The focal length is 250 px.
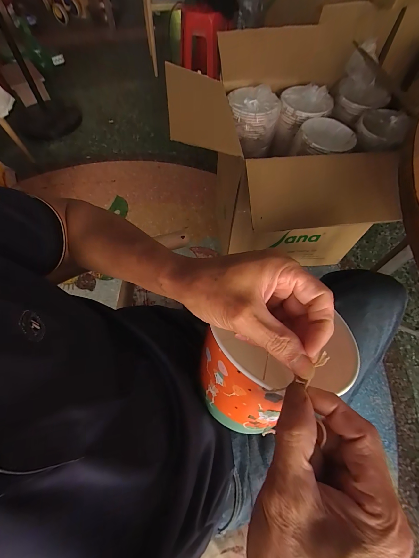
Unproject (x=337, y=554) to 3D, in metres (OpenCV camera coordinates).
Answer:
(0.065, 0.140, 0.125)

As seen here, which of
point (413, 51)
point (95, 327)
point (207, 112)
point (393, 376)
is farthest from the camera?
point (413, 51)

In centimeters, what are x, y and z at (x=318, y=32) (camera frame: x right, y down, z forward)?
(38.4, -86.9, 86.7)

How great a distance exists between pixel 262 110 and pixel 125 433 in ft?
2.865

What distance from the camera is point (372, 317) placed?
37.2 cm

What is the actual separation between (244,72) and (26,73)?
1.448 meters

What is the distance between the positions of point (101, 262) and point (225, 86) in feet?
2.674

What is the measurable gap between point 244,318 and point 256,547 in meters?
0.131

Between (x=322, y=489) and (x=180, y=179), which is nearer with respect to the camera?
(x=322, y=489)

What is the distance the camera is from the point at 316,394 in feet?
0.554

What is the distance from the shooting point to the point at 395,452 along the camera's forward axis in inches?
33.12

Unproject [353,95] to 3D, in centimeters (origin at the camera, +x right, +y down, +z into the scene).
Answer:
(47.7, -60.7, 81.4)

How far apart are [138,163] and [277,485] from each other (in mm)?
1717

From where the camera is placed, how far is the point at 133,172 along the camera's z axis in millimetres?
1514

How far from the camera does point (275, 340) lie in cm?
17.7

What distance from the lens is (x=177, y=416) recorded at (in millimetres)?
270

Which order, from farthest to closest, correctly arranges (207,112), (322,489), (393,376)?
(393,376) → (207,112) → (322,489)

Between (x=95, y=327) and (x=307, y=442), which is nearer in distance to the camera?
(x=307, y=442)

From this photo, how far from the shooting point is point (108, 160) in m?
1.557

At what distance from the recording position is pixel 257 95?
759 mm

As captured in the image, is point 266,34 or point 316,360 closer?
point 316,360

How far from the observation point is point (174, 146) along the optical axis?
63.11 inches

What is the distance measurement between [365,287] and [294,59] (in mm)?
1056
